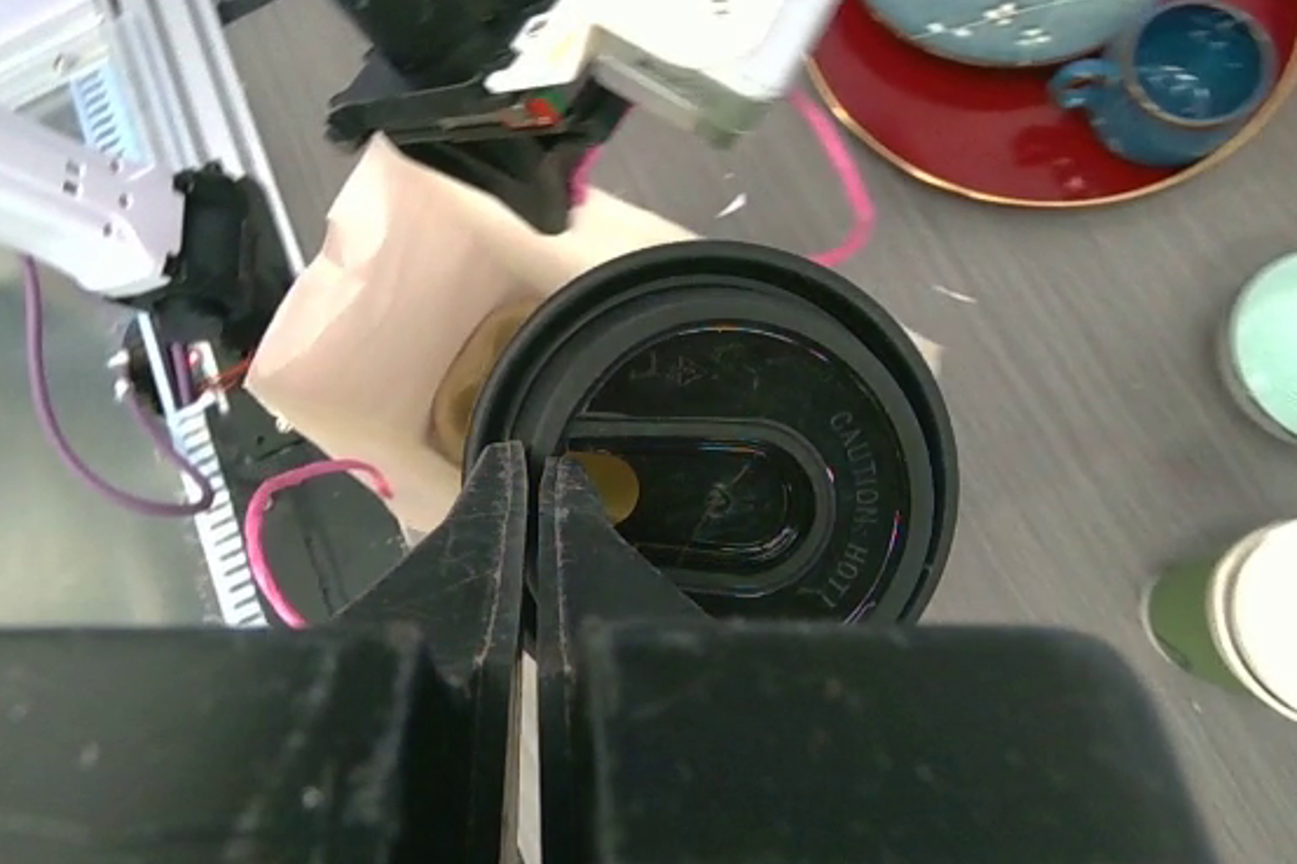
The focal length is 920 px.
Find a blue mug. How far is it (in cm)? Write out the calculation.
Location: (1185, 78)
Edges: (1136, 27), (1212, 151)
Apparent span = sqrt((1212 - 1136)**2 + (151 - 27)**2) = 145 px
Actual span ~ 8.3 cm
Distance from the camera = focal length * actual span / apparent span = 920 * 8.3 / 145 = 52.7 cm
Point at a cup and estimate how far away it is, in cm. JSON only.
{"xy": [1216, 612], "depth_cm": 40.3}
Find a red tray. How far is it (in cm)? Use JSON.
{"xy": [977, 132], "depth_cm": 57.7}
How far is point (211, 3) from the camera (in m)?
0.712
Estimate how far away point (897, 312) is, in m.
0.563
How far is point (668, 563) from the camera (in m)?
0.158
